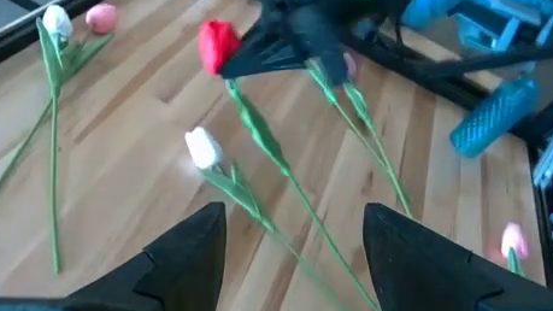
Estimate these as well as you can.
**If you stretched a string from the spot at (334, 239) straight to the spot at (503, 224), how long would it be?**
The 3D distance between the spot at (334, 239) and the spot at (503, 224) comes to 27.8 centimetres.

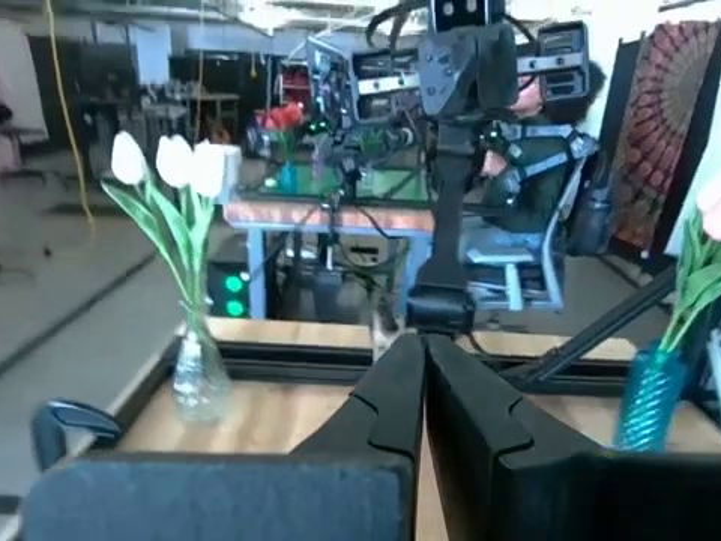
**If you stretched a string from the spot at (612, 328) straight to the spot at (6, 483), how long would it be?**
The 3D distance between the spot at (612, 328) and the spot at (6, 483) comes to 189.3 centimetres.

